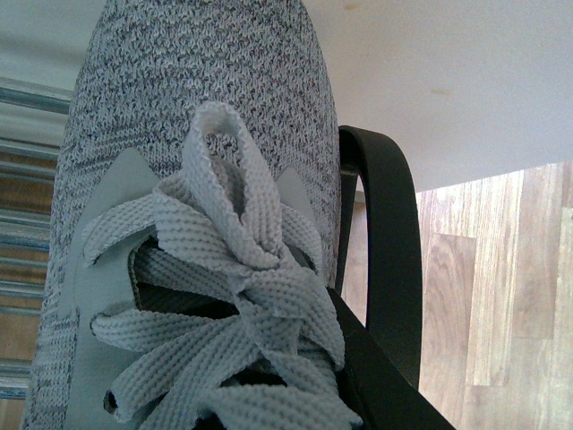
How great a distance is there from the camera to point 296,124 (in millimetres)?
102

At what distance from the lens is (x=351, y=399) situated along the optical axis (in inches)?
2.46

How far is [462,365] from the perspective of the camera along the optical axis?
654 mm

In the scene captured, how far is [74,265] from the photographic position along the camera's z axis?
0.267 ft

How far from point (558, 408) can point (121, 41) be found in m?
0.917

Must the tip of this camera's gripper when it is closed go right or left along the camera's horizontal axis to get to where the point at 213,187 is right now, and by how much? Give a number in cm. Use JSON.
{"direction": "left", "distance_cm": 2.0}

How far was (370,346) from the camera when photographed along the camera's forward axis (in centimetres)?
7.0

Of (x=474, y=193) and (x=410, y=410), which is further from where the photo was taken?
(x=474, y=193)

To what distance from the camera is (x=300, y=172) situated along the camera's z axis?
9.9cm

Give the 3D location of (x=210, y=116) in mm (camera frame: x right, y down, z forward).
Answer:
(-15, -20, 71)

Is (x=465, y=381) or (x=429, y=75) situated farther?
(x=465, y=381)

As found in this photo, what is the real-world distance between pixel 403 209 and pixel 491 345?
2.288ft

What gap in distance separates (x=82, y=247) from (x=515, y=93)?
270 millimetres

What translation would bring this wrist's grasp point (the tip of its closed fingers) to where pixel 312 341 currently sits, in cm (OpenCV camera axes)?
(-0.3, -0.1, -3.6)

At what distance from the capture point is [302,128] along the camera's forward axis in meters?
0.102

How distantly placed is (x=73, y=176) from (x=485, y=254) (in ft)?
2.403

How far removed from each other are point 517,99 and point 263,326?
0.871 ft

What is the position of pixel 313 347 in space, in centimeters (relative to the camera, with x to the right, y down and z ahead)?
(0.5, 2.3, 6.4)

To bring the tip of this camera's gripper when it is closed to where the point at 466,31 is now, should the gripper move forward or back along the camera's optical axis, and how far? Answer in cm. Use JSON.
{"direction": "forward", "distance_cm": 7.9}

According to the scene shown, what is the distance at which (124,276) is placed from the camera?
0.068m

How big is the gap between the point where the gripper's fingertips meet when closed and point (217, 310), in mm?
37

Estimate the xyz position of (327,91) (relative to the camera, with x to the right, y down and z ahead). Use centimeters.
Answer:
(1.3, -4.1, 11.5)

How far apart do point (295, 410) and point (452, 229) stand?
0.674 m

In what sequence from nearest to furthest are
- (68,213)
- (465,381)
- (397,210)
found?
(68,213), (397,210), (465,381)

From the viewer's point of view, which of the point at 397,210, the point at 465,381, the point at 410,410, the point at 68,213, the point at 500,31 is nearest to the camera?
the point at 410,410

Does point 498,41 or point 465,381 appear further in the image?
point 465,381

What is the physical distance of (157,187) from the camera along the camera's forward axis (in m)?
0.065
